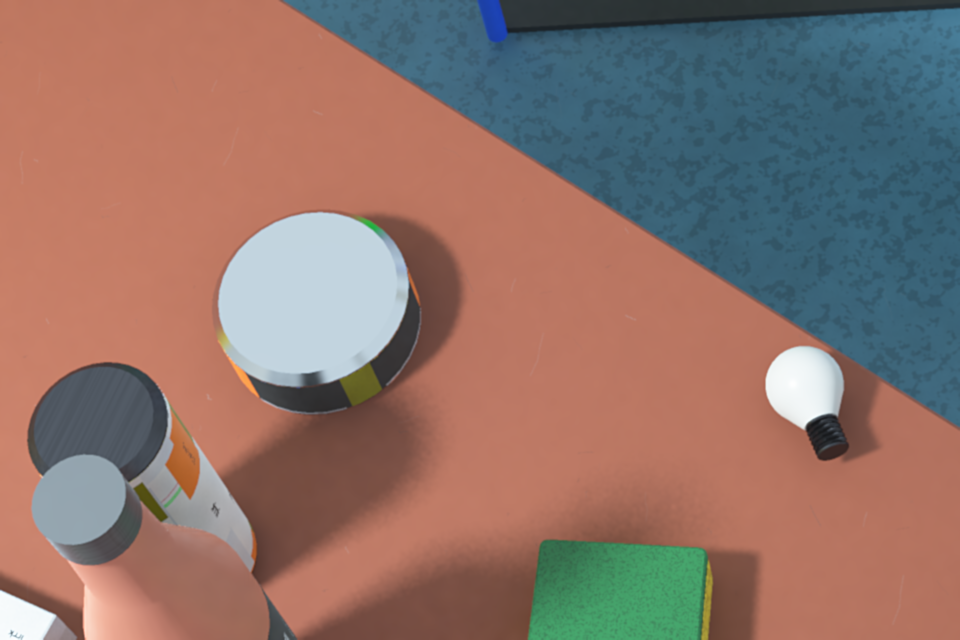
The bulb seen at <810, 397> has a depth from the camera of 881 mm.
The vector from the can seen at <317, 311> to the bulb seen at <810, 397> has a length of 207 mm.
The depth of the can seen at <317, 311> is 929 mm.
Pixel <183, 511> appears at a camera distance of 837 mm.
